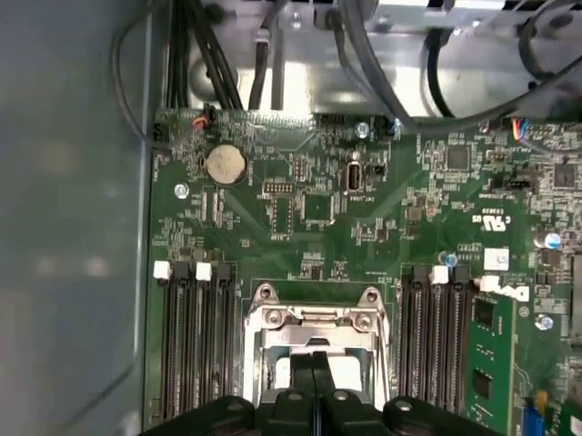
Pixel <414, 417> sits 10 cm from the camera.
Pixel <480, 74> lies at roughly 21 cm from the camera.
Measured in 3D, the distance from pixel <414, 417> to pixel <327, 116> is 14 cm.
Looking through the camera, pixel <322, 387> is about 12 cm away.
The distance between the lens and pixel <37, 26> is 10 cm.
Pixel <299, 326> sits 18 cm from the camera.
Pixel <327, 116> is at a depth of 19 cm.
